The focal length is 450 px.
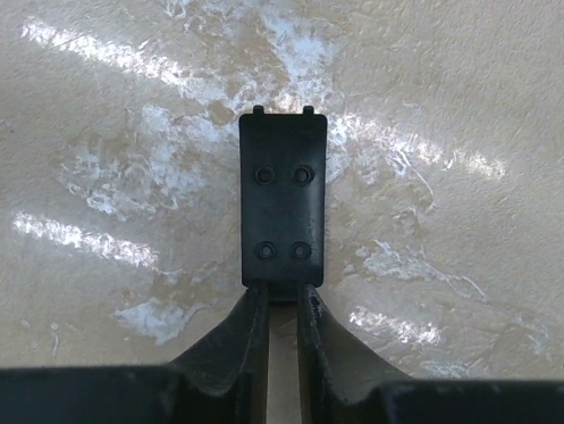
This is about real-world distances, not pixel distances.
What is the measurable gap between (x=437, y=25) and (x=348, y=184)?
57 millimetres

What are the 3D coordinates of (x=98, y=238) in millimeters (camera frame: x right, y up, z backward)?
(-62, -9, -150)

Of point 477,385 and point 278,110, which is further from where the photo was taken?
point 278,110

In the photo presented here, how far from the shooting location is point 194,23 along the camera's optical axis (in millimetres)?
143

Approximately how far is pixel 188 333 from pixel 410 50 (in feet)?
0.390

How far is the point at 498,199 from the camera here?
148 mm

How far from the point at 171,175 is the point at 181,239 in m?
0.021

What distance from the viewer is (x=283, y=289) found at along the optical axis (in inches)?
5.65

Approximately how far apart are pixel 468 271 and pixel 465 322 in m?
0.018

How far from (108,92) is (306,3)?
6.9 centimetres

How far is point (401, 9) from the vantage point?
0.468 feet

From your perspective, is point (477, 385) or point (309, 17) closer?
point (477, 385)

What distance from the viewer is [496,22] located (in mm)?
143

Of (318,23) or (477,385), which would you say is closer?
(477,385)

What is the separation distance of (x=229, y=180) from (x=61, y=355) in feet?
0.281

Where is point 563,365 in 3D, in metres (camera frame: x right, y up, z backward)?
(0.101, -0.055, -0.154)

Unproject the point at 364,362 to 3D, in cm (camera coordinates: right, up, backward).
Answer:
(1.5, -2.8, -8.1)

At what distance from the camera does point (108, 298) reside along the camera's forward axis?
0.152 metres

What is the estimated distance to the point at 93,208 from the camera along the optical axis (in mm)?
149

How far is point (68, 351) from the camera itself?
6.06 inches

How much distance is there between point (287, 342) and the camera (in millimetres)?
154
